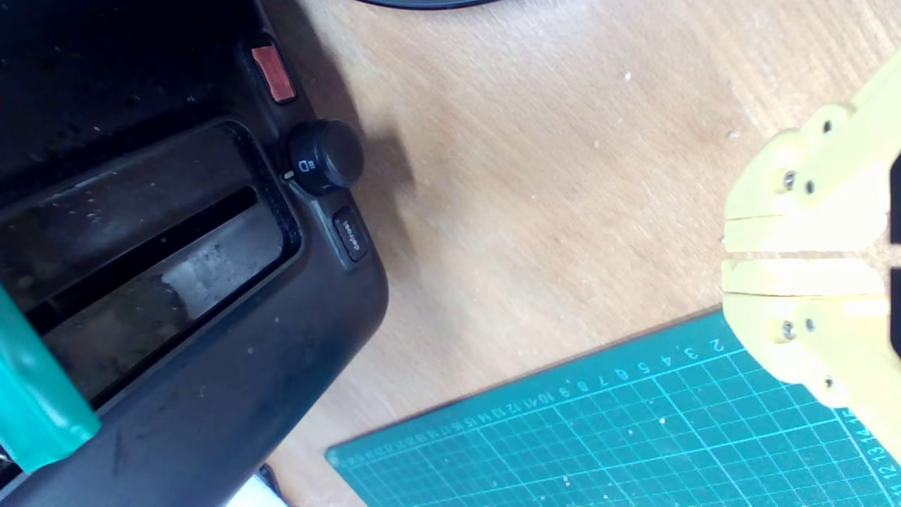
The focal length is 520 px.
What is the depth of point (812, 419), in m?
0.335
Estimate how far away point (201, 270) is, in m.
0.251
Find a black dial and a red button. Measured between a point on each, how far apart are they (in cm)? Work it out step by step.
Black dial: at (324, 155), depth ≈ 29.5 cm
Red button: at (273, 73), depth ≈ 30.5 cm
Difference in the image plane ≈ 5.9 cm
Depth difference = 30.5 - 29.5 = 1.0 cm
Total distance = √(difference in the image plane² + depth difference²) = √(5.9² + 1.0²) = 6.0 cm
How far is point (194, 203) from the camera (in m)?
0.255
